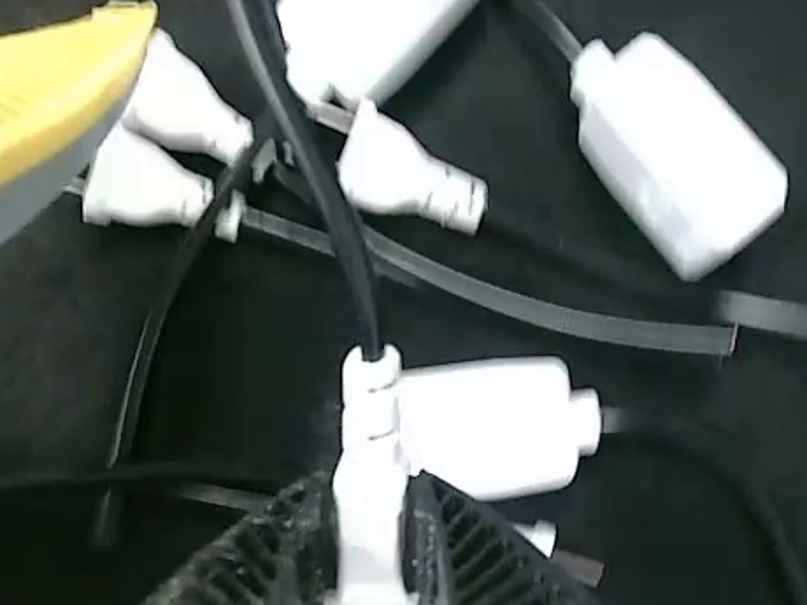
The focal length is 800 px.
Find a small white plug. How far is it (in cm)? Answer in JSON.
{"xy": [671, 149], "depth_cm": 18.5}
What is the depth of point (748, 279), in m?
0.21
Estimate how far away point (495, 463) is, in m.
0.20
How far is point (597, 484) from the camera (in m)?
0.21
